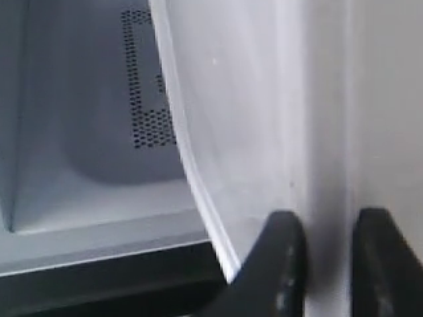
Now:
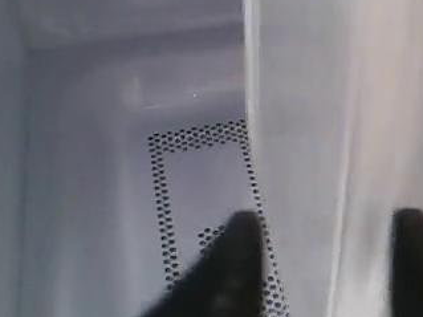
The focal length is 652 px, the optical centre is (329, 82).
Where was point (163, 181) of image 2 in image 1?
[132, 45]
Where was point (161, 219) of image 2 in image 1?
[129, 72]
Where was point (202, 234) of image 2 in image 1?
[160, 80]
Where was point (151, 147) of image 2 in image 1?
[123, 19]
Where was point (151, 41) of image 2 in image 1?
out of view
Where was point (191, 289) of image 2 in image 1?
on the gripper
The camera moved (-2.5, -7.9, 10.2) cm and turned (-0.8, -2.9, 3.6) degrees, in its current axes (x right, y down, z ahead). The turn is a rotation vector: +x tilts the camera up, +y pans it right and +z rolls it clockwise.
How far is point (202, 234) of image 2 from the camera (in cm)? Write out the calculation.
Same point in image 1: (160, 80)
Lens distortion: small
Corrected for the turn = (160, 80) rotated by (0.8, 2.9, -3.6) degrees = (195, 80)
Shift in y = 80 - 234 = -154 px
Pixels from centre = 80 - 82 = -2 px
Depth = (focal length × move down - pixels from centre × move ahead) / shift = (652 × (-7.9) - (-2) × 10.2) / (-154) = (-5150.8 - (-20.4)) / (-154) = -5130.4 / (-154) = 33.3 cm
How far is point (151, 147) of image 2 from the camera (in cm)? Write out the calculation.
Same point in image 1: (123, 19)
Lens distortion: small
Corrected for the turn = (123, 19) rotated by (0.8, 2.9, -3.6) degrees = (155, 23)
Shift in y = 23 - 147 = -124 px
Pixels from centre = 23 - 82 = -59 px
Depth = (focal length × move down - pixels from centre × move ahead) / shift = (652 × (-7.9) - (-59) × 10.2) / (-124) = (-5150.8 - (-601.8)) / (-124) = -4549 / (-124) = 36.7 cm
